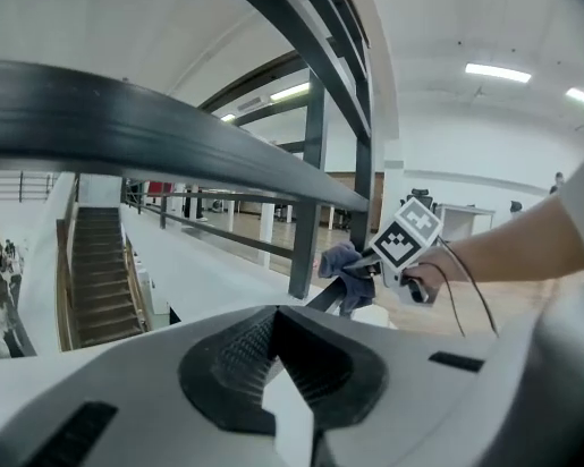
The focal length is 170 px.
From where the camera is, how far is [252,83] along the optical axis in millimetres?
599

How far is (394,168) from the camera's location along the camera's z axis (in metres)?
3.397

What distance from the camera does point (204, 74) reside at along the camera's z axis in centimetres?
282.6

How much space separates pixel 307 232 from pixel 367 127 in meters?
0.328

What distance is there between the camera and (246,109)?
11.995 ft

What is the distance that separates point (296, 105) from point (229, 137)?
52.9cm

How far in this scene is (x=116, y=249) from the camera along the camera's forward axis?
9.332 feet

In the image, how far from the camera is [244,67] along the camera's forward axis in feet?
8.998

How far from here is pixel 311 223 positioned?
1.659 feet

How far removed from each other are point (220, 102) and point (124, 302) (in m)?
3.954

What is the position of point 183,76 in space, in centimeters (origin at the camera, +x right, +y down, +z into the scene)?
(-264.1, -391.8, 275.2)

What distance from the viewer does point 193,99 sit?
3.797m

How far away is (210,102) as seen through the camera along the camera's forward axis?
0.767 m

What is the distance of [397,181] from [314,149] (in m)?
3.807

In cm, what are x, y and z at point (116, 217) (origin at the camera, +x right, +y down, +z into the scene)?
(-478.7, -37.2, 329.8)

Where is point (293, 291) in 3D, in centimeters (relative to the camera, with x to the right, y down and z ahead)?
(0.5, 19.4, 55.5)

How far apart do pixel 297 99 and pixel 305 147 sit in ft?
0.690
